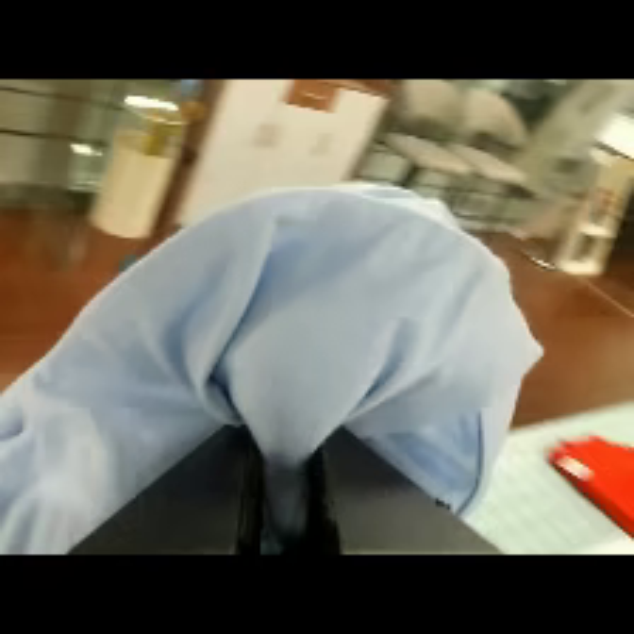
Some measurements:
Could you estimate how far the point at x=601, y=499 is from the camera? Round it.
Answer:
About 117 cm
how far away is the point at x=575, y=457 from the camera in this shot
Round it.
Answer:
About 125 cm
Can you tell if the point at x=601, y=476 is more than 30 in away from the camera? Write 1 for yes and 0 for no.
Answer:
1
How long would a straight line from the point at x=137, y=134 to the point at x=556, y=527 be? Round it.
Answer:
About 157 cm
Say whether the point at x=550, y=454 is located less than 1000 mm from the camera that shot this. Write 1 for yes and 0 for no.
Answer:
0
